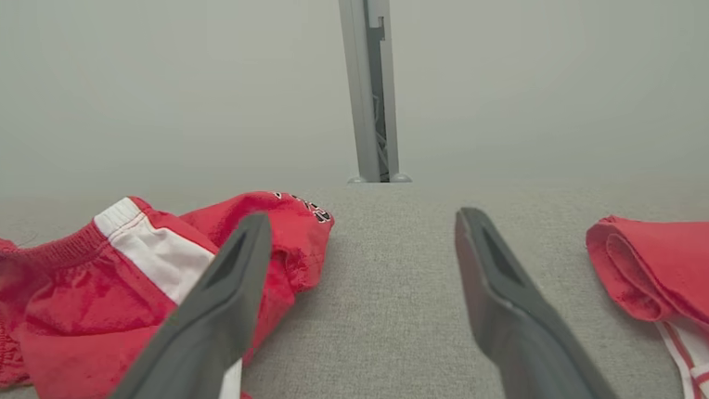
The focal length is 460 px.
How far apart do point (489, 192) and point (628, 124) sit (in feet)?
1.282

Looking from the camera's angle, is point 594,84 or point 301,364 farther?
point 594,84

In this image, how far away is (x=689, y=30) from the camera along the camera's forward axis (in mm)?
604

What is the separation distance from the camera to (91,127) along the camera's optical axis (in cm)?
82.3

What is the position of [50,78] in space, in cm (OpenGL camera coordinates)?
(-53.0, 21.1, -78.8)

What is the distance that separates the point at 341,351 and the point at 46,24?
789 millimetres

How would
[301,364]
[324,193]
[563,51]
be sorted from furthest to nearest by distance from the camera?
1. [563,51]
2. [324,193]
3. [301,364]

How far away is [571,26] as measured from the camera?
0.628 meters

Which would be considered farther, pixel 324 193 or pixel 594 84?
pixel 594 84

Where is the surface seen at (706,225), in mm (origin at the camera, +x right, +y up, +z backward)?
(230, -17, -294)

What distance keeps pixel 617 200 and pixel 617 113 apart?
1.129 ft

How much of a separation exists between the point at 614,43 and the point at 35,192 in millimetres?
1064

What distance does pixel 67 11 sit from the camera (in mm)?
726

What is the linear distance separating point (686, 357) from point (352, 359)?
0.562ft

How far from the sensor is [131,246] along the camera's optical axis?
236mm

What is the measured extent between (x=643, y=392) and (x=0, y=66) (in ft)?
3.306

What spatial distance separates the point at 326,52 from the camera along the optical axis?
700mm

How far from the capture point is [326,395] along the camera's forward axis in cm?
23.9

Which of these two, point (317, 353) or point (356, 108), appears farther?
point (356, 108)

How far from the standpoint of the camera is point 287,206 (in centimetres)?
30.7

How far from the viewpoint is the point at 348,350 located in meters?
0.264

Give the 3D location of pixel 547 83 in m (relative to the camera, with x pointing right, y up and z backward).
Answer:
(0.286, 0.172, -0.672)

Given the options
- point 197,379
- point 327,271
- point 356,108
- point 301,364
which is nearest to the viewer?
point 197,379
